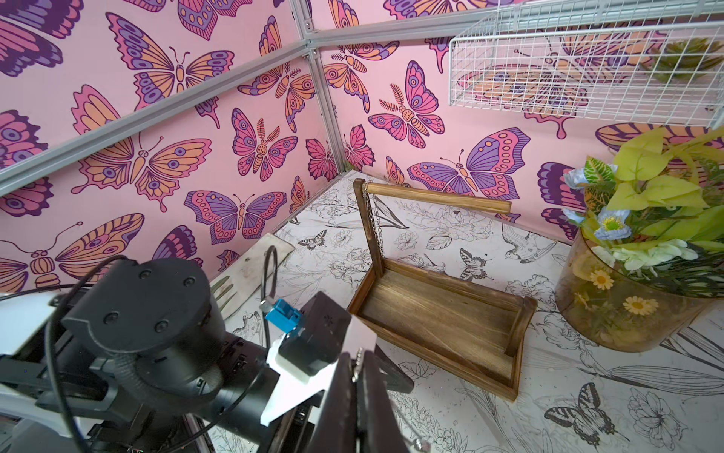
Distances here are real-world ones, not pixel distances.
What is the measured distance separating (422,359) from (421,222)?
32.9cm

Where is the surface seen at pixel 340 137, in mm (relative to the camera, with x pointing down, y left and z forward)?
(-287, 53, 923)

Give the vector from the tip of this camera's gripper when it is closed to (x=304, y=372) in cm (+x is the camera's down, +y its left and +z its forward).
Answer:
(2.5, 2.8, 4.2)

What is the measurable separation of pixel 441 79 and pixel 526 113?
0.188 meters

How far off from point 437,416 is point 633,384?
0.288 meters

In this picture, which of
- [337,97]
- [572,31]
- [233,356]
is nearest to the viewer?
[233,356]

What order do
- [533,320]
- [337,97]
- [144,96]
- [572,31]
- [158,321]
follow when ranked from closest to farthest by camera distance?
[158,321]
[572,31]
[533,320]
[144,96]
[337,97]

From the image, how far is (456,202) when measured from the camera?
357 mm

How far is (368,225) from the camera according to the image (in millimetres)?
487

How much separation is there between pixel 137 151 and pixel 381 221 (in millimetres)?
592

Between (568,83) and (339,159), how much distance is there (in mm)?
689

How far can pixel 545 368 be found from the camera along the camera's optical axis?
16.11 inches

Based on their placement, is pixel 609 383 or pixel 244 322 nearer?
pixel 609 383

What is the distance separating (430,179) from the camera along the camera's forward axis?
0.752 metres

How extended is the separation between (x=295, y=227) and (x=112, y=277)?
2.086 feet

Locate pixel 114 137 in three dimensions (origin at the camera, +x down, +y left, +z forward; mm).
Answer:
(-155, 477, 503)

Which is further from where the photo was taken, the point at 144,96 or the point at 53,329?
the point at 144,96

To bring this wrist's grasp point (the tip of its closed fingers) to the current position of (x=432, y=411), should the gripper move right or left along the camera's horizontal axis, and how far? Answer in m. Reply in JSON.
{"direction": "right", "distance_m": 0.122}

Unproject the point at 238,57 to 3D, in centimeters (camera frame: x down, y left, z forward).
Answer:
(-38.3, 29.3, 63.8)

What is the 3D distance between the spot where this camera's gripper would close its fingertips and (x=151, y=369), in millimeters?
134

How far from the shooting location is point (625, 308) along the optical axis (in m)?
0.348

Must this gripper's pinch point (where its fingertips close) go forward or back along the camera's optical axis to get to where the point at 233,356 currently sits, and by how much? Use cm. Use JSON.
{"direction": "forward", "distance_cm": 10.5}

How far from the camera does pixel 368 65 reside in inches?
26.59

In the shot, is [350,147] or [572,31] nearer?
[572,31]

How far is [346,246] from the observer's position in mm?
685

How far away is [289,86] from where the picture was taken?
2.485ft

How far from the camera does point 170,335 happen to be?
0.452 ft
